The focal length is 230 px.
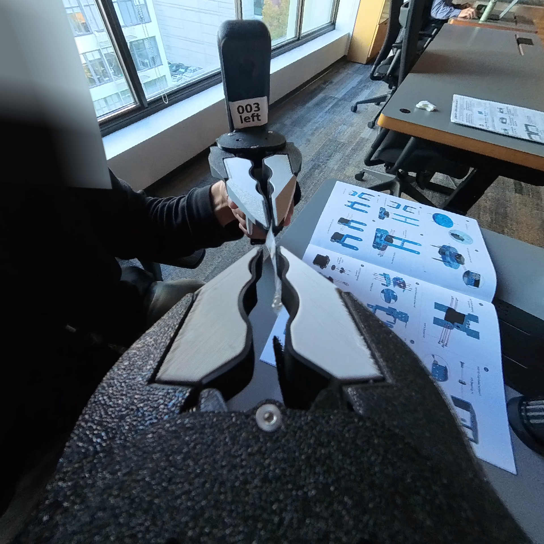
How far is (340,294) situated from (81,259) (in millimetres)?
365

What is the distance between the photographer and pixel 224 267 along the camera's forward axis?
4.207 ft

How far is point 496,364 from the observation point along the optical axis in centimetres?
29.1

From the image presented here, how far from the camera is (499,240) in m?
0.423

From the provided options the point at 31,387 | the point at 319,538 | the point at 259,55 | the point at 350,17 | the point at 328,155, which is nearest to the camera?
the point at 319,538

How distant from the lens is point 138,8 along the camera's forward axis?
4.547ft

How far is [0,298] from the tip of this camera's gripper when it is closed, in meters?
0.296

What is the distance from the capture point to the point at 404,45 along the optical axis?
913 mm

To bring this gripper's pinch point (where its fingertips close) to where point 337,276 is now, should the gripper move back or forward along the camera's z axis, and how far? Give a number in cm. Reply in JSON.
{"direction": "forward", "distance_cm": 20.6}

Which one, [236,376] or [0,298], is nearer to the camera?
[236,376]

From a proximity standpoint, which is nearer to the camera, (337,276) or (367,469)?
(367,469)

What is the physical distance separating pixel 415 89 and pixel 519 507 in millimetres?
1154

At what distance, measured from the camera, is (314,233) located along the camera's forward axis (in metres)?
0.410

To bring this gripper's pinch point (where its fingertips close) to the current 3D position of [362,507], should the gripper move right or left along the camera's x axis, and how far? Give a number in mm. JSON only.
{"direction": "right", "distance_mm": 16}

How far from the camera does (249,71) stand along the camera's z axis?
0.680ft

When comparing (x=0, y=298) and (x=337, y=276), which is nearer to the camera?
(x=0, y=298)

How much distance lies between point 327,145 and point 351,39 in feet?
9.159

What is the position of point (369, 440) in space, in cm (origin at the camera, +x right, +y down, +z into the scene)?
(2.0, 3.5, 4.8)

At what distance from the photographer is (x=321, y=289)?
9.7 centimetres

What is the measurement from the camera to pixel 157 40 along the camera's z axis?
1.543 meters

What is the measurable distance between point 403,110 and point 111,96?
1.704 metres

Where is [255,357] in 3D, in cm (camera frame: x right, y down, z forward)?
(-2.0, 10.8, 28.9)

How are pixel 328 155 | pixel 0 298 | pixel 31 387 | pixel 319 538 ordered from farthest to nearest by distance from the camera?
1. pixel 328 155
2. pixel 31 387
3. pixel 0 298
4. pixel 319 538

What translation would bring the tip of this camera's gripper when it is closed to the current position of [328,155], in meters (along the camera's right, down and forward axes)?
(0.493, -0.999, 1.844)

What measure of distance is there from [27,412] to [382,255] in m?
0.535

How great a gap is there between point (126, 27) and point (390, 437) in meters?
2.184

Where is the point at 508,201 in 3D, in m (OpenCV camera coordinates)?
(1.804, -0.541, 1.739)
